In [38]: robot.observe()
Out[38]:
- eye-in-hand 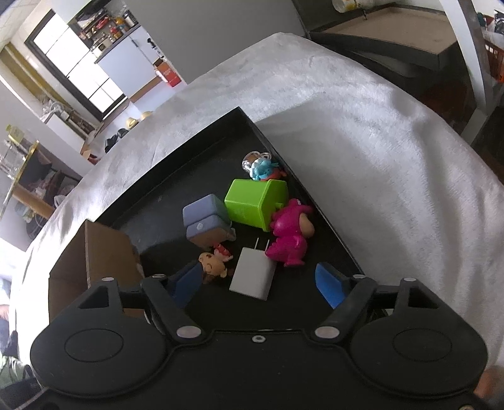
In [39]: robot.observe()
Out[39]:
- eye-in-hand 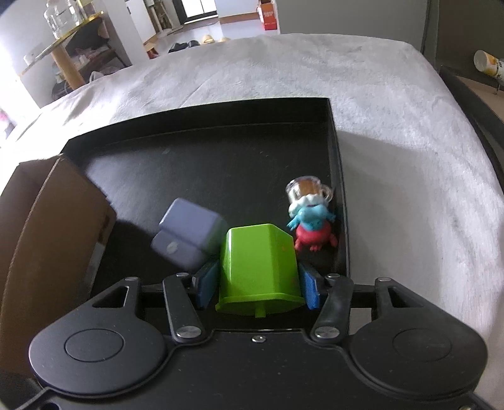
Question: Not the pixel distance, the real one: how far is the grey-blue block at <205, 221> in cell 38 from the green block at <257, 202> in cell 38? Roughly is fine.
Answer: Estimated: 6 centimetres.

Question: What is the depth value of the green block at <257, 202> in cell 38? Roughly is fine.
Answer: Roughly 22 centimetres.

